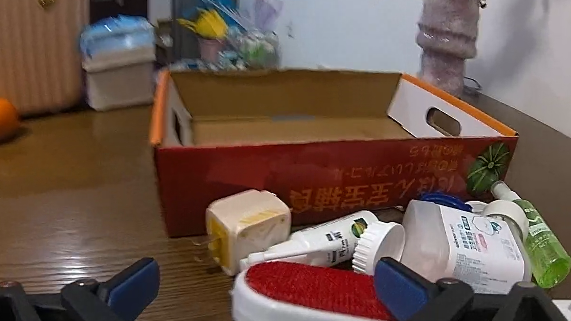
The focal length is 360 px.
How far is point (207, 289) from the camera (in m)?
0.203
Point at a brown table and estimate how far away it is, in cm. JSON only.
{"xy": [31, 218], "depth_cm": 24.5}
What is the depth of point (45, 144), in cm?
36.5
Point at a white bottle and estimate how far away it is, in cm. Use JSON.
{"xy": [465, 242], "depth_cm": 18.3}
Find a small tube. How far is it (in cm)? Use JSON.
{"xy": [317, 237], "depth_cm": 21.0}
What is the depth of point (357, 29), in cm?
130.5
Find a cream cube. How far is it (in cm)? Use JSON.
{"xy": [245, 228], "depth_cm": 19.8}
